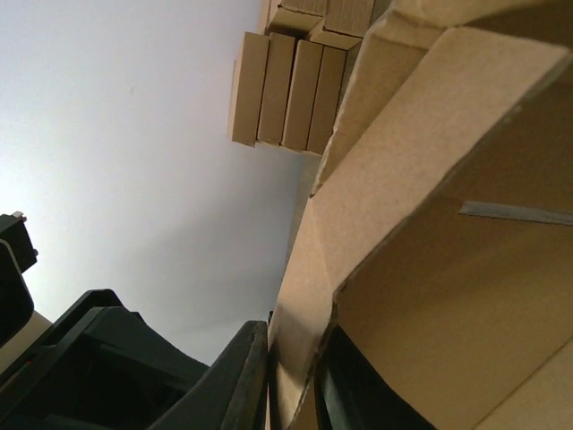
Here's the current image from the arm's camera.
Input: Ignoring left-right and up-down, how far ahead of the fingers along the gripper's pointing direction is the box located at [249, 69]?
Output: 15.3 in
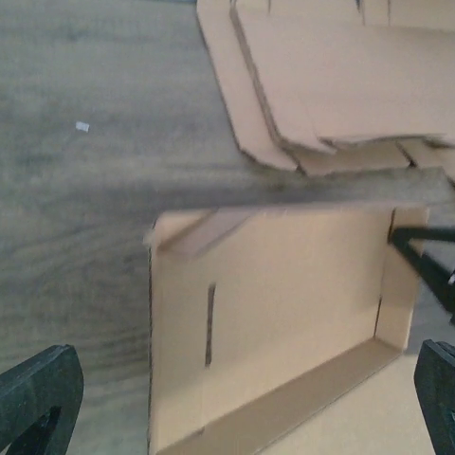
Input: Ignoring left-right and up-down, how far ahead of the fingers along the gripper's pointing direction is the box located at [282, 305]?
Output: 5.3 in
